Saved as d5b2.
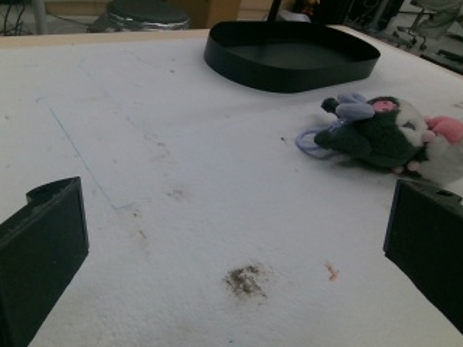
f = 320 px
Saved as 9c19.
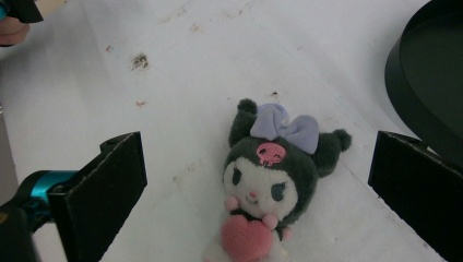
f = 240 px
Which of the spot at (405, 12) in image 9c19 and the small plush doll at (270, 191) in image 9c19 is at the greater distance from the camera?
the spot at (405, 12) in image 9c19
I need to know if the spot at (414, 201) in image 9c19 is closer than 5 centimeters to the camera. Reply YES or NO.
NO
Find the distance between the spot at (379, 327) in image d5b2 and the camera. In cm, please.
approximately 17.3 centimeters
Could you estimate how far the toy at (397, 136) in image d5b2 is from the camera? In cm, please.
approximately 26.5 centimeters
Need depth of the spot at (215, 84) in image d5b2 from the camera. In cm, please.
approximately 36.0 centimeters
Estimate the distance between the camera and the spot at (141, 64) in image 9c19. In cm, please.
approximately 26.9 centimeters
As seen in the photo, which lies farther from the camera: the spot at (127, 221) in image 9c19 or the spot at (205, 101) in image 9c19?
the spot at (205, 101) in image 9c19
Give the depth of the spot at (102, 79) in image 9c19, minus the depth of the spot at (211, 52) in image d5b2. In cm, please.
-10.8 centimeters
